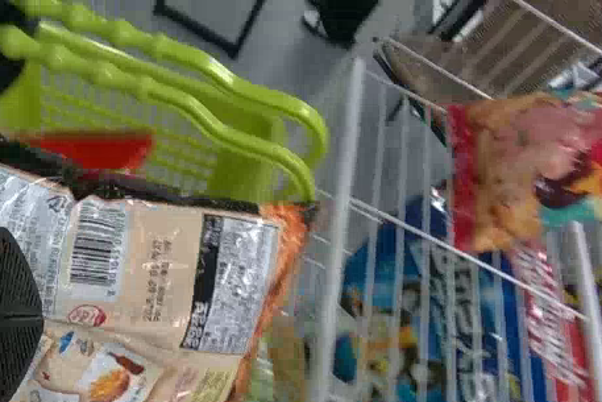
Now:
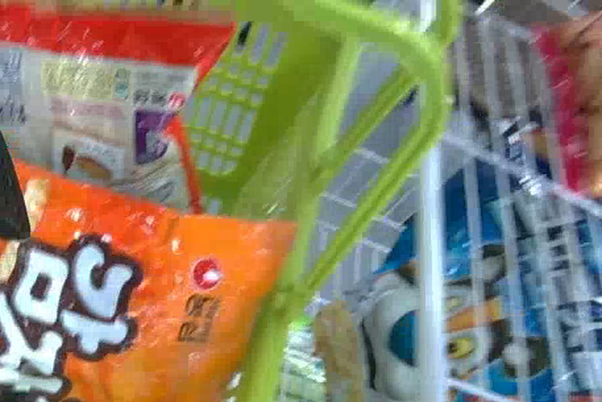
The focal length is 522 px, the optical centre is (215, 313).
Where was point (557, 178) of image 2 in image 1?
[449, 236]
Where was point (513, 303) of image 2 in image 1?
[422, 331]
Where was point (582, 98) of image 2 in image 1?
[477, 171]
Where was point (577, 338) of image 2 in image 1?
[467, 362]
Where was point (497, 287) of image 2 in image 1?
[412, 317]
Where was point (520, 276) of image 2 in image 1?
[430, 309]
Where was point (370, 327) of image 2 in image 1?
[312, 344]
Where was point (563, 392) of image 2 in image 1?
out of view
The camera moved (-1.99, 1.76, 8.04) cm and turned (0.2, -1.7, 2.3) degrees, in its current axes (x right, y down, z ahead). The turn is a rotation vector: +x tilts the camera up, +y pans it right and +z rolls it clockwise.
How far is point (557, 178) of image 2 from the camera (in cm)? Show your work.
Same point in image 1: (449, 236)
Lens distortion: small
With the camera's turn undone = (449, 236) rotated by (-0.2, 1.7, -2.3) degrees = (464, 227)
Parallax in x = 464 − 557 = -93 px
Pixels from centre = 464 − 215 = 249 px
Depth = (focal length × move right − pixels from centre × move ahead) ÷ parallax = (522 × (-1.99) − 249 × 8.04) ÷ (-93) = (-1038.78 − 2001.96) ÷ (-93) = -3040.74 ÷ (-93) = 32.7 cm
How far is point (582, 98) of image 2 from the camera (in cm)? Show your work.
Same point in image 1: (477, 171)
Lens distortion: small
With the camera's turn undone = (477, 171) rotated by (-0.2, 1.7, -2.3) degrees = (490, 160)
Parallax in x = 490 − 582 = -92 px
Pixels from centre = 490 − 215 = 275 px
Depth = (focal length × move right − pixels from centre × move ahead) ÷ parallax = (522 × (-1.99) − 275 × 8.04) ÷ (-92) = (-1038.78 − 2211) ÷ (-92) = -3249.78 ÷ (-92) = 35.3 cm
